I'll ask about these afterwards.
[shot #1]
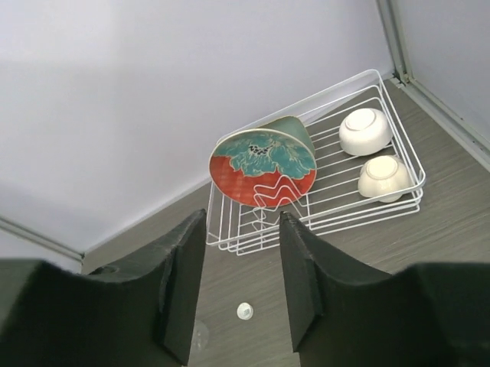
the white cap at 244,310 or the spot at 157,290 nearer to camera the spot at 157,290
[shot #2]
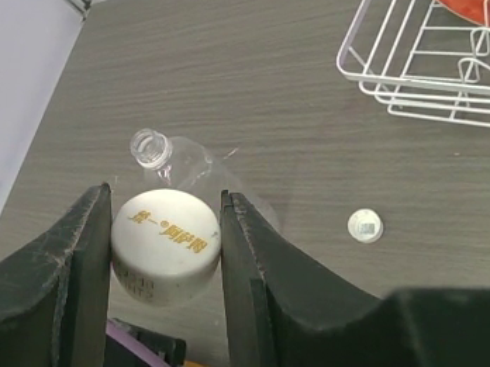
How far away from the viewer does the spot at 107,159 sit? 787 mm
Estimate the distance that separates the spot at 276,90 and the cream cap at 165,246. 563 mm
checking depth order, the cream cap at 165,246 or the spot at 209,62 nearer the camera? the cream cap at 165,246
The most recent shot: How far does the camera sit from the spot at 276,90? 679 mm
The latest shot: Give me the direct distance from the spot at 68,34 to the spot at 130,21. 205 mm
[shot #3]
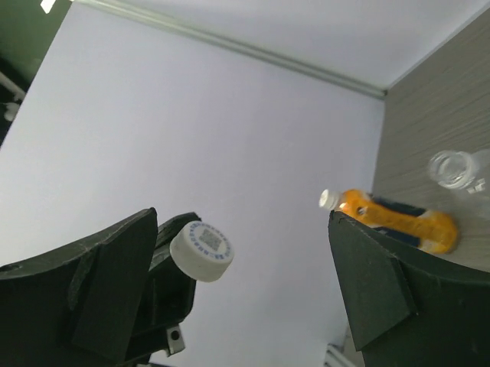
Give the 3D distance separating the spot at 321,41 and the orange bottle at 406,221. 550 mm
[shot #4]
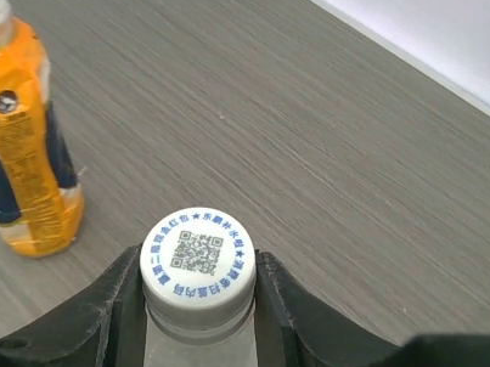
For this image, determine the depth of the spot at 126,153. 426 mm
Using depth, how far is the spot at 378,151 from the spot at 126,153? 243 mm
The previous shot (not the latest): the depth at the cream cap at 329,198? 457 mm
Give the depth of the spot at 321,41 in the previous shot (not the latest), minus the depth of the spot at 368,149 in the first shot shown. 183 mm
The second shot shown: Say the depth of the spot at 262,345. 85 mm
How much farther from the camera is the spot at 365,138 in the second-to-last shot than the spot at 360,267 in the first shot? 804 mm
